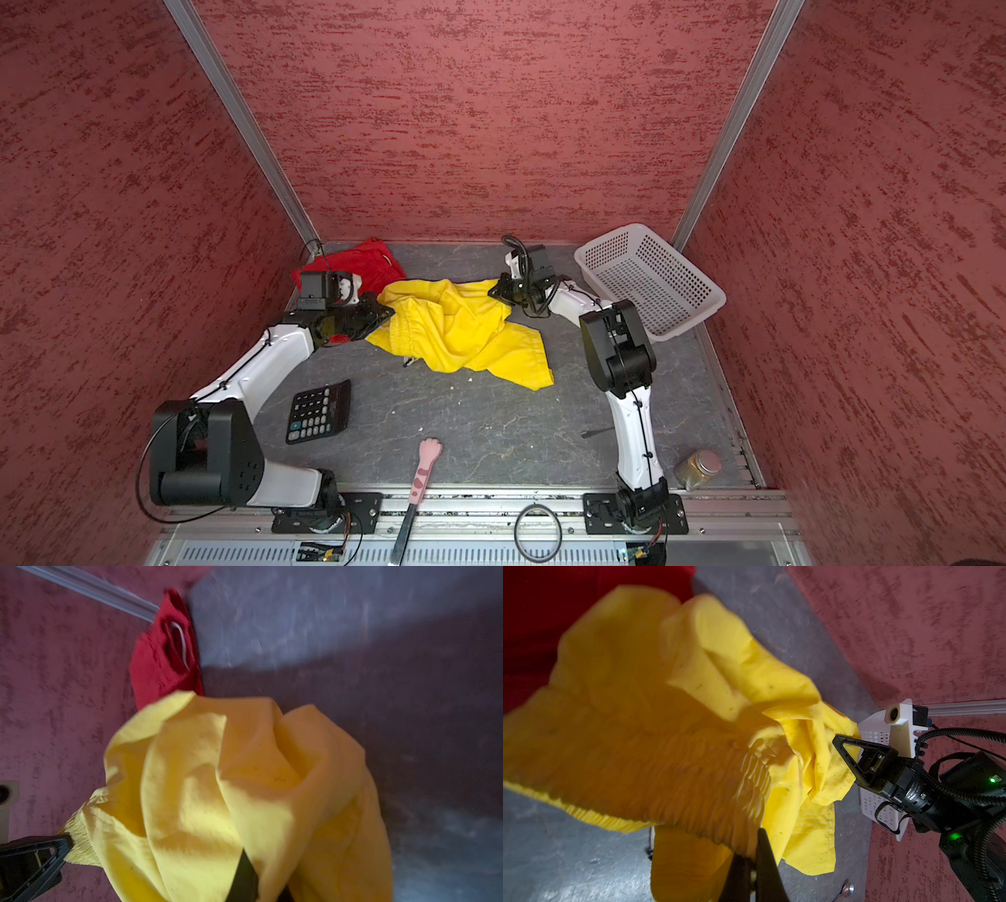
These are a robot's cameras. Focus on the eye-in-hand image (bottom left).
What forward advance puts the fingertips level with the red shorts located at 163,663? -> 30.6 centimeters
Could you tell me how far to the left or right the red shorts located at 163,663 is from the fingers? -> Left 16.6 centimeters
